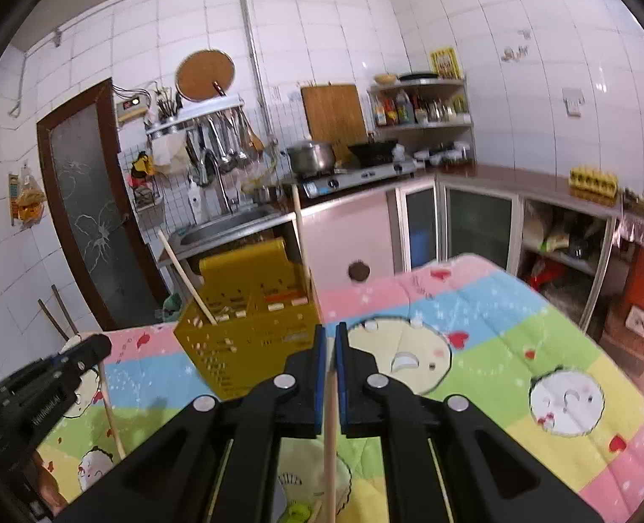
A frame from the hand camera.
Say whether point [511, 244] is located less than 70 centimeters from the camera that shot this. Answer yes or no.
no

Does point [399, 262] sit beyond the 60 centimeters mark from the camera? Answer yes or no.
yes

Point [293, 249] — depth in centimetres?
120 centimeters

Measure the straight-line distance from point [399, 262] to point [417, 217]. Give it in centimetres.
29 centimeters

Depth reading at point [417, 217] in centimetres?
142 centimeters

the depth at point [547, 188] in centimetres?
84 centimeters

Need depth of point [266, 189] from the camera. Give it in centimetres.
145 centimeters

